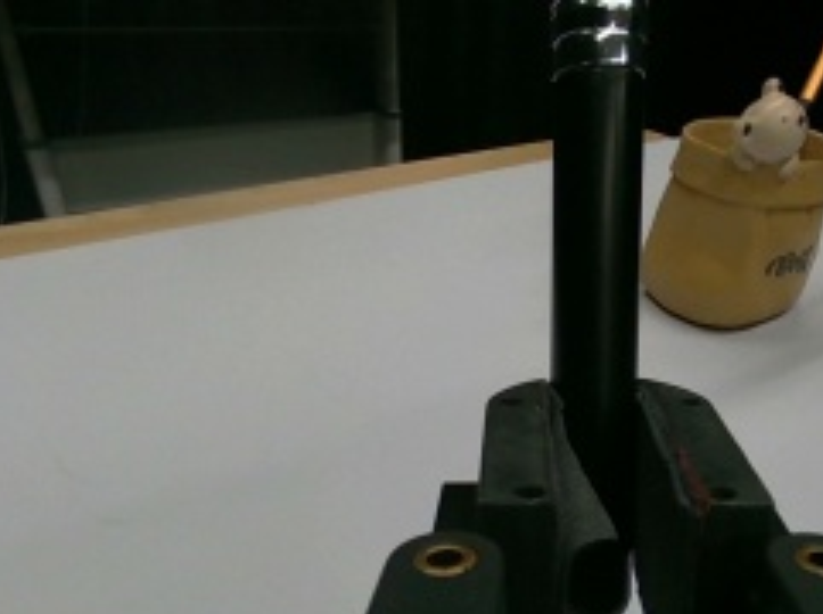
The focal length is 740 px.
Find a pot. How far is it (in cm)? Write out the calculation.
Location: (739, 233)
Edges: (667, 198), (819, 248)
Size in the image = sqrt((819 - 667)**2 + (248 - 198)**2) = 160 px
True size ~ 7.5 cm
Depth = focal length * true size / size in the image = 740 * 7.5 / 160 = 34.7 cm
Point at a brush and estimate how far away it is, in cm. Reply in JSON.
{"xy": [592, 257], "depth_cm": 8.7}
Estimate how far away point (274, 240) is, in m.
0.392
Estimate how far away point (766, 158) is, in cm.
29.6
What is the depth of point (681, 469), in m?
0.075
